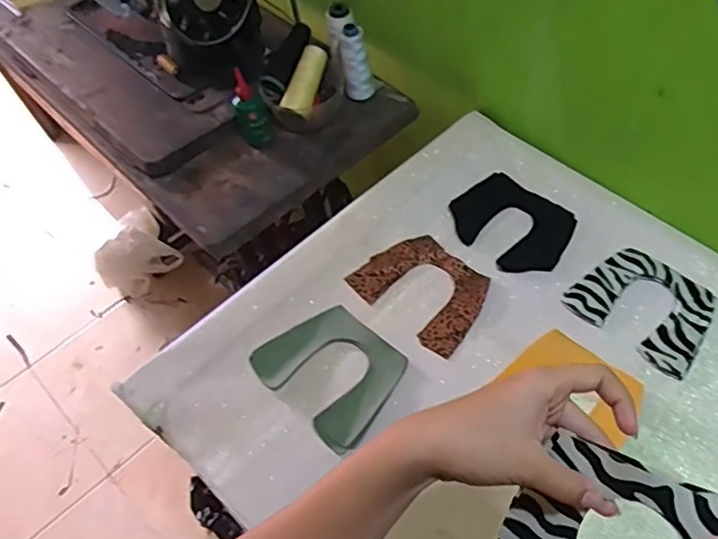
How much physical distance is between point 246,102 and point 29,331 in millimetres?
1215

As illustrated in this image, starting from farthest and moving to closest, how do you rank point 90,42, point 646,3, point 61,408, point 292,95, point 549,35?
1. point 61,408
2. point 90,42
3. point 292,95
4. point 549,35
5. point 646,3

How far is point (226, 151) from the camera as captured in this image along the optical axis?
0.948 meters

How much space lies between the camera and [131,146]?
94.7 centimetres

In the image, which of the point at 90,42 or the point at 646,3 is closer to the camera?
the point at 646,3

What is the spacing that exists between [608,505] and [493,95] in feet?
2.201

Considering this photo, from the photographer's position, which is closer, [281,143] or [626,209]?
[626,209]

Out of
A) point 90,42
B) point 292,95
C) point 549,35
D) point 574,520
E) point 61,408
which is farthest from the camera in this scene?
point 61,408

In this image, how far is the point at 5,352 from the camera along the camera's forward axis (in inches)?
69.22

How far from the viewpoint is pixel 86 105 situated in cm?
101.0

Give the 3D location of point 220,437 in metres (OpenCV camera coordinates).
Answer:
(-0.144, 0.182, 0.671)

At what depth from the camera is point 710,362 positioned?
622 mm

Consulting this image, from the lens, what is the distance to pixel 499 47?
807 mm

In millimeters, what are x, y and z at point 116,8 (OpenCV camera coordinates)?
(-419, -459, 1154)

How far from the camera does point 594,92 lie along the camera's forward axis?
73.2 centimetres

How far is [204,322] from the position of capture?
29.59 inches

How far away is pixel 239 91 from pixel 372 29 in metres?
0.285

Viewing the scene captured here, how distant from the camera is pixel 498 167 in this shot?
83.1 centimetres

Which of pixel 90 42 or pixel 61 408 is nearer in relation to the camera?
pixel 90 42

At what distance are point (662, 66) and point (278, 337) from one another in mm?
529

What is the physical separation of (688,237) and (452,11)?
0.443 meters

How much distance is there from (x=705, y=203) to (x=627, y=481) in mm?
499

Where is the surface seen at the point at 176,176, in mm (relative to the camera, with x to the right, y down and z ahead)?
(-256, -132, 919)
